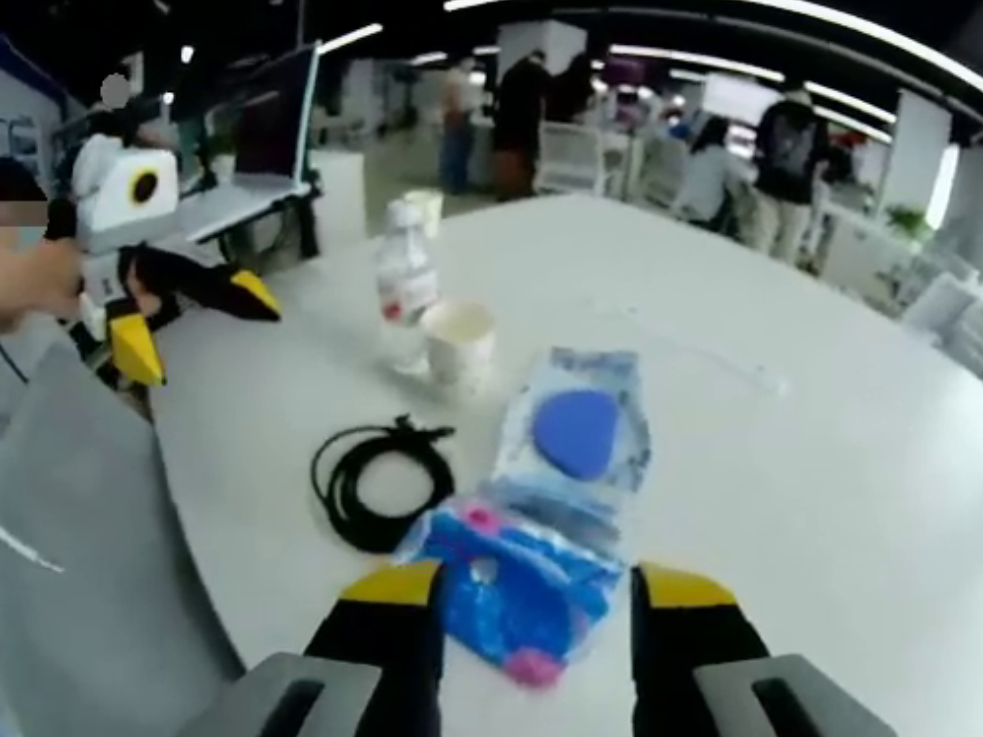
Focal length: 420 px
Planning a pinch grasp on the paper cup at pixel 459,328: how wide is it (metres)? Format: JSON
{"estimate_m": 0.056}

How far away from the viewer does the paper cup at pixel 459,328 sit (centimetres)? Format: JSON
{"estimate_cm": 36.5}

